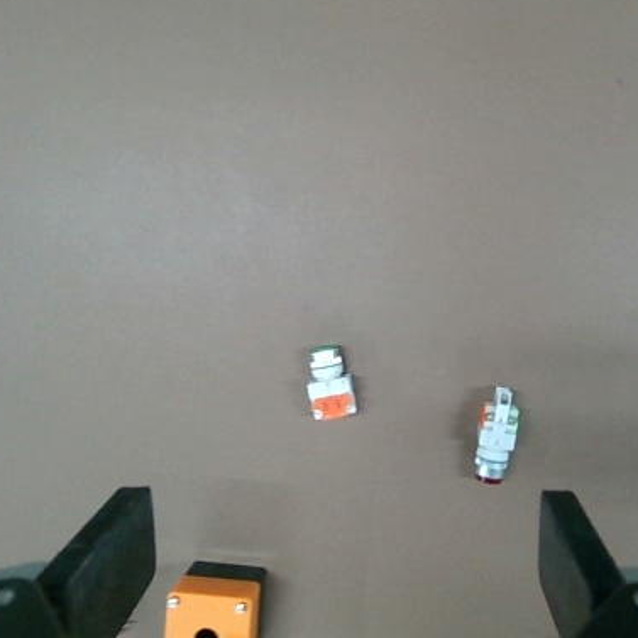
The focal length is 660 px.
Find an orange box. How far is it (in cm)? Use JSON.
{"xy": [215, 603], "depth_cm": 54.9}
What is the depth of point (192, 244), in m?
0.610
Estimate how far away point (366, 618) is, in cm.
60.6
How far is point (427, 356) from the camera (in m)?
0.605
